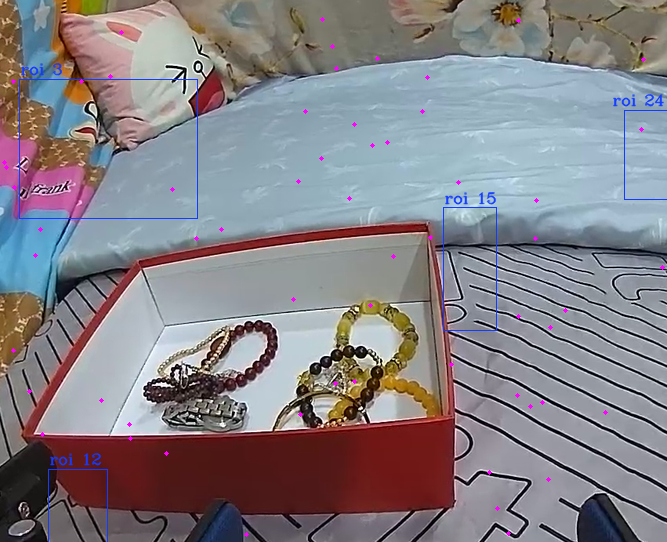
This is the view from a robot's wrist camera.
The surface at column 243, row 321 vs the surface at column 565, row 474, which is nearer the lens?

surface at column 565, row 474

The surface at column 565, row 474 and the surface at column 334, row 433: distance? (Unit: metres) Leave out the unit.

0.124

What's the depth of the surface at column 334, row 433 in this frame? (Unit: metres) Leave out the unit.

0.183

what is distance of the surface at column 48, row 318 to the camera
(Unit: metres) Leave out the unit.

0.461

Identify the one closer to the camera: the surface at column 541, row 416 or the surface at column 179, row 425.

surface at column 541, row 416

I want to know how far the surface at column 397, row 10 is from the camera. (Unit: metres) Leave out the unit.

1.008

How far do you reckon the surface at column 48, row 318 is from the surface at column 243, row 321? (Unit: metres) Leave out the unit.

0.253

